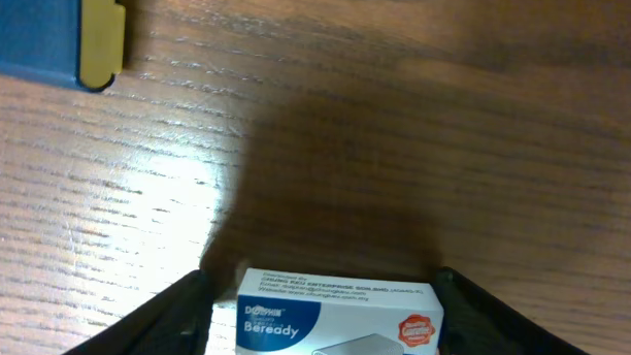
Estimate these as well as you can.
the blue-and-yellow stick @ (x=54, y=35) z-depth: 64 millimeters
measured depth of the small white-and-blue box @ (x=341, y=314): 82 millimeters
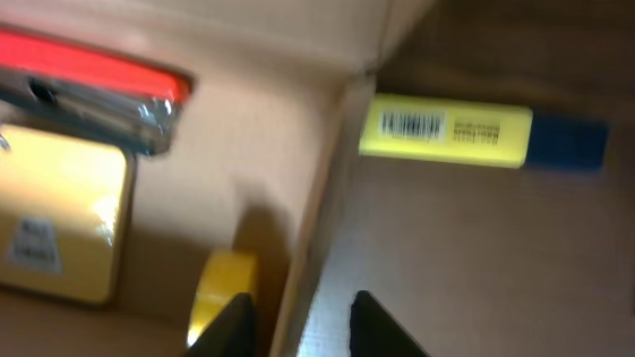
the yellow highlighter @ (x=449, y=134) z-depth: 168 millimeters
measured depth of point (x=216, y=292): 138 millimeters
